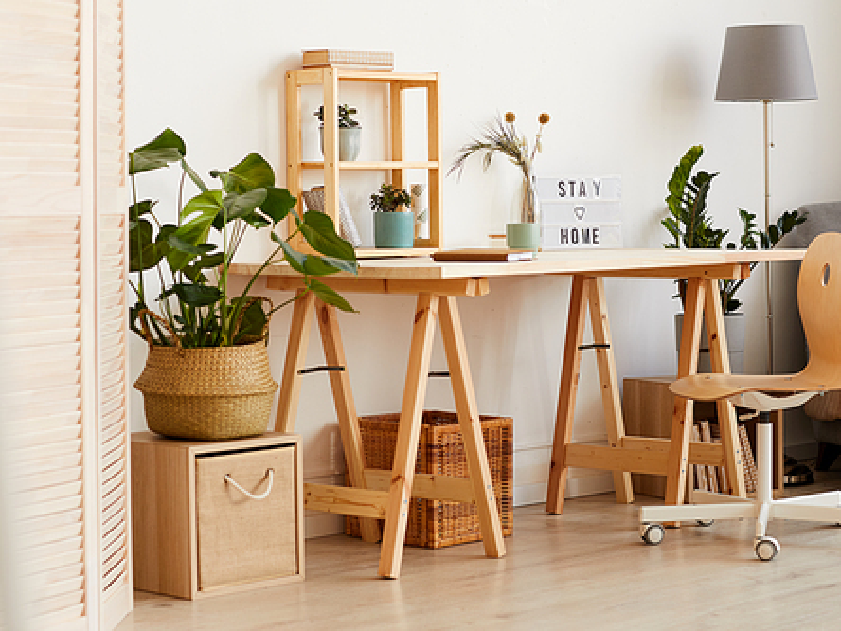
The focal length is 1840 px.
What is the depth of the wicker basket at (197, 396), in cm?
406.2
